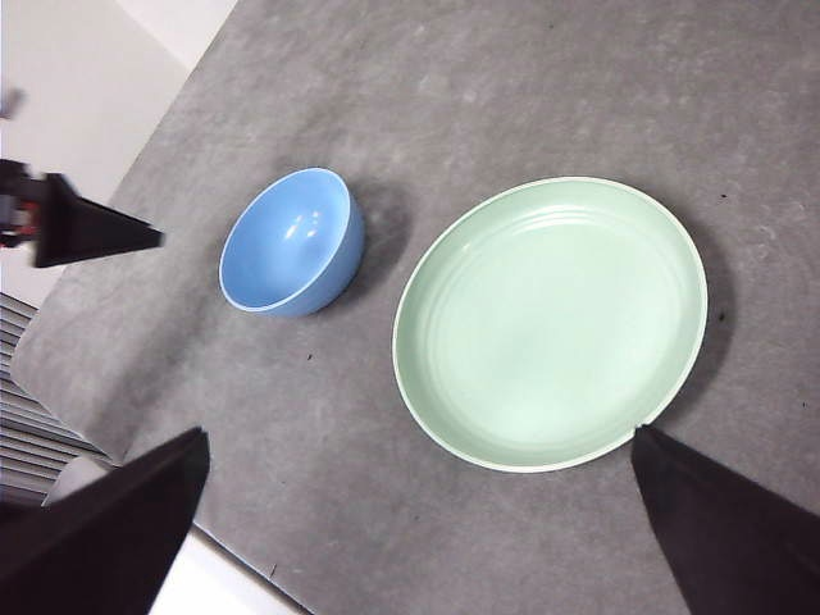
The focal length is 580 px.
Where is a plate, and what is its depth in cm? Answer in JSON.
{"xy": [551, 317], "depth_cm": 37.0}
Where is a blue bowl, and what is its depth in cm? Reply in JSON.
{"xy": [295, 246], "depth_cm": 52.2}
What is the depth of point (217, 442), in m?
0.481
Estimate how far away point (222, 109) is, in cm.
73.7
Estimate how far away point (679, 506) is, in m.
0.103
